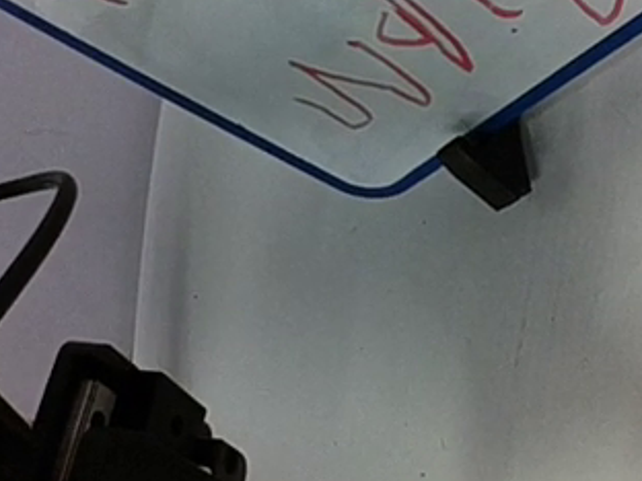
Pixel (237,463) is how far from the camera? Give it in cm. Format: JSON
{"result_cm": 20.8}
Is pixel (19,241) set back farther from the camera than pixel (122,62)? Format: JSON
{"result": true}
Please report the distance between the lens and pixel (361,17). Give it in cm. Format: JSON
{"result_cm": 20.8}
